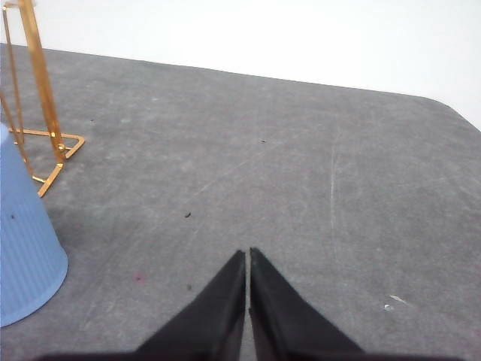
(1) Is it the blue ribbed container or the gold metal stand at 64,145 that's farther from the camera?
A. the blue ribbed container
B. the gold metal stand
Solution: B. the gold metal stand
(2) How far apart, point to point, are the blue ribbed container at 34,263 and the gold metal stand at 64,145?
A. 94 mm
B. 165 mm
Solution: B. 165 mm
